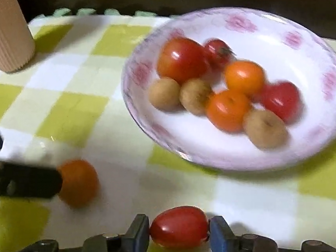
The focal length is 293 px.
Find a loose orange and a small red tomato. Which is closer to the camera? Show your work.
Loose orange: pixel (79, 182), depth ≈ 19.1 cm
Small red tomato: pixel (180, 226), depth ≈ 13.7 cm
Compare the depths: 13.7 < 19.1
Closer to the camera: small red tomato
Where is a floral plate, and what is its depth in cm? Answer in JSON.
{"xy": [327, 140], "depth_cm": 17.3}
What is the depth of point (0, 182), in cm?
10.8
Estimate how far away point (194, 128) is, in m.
0.225
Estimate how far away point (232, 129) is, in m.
0.211
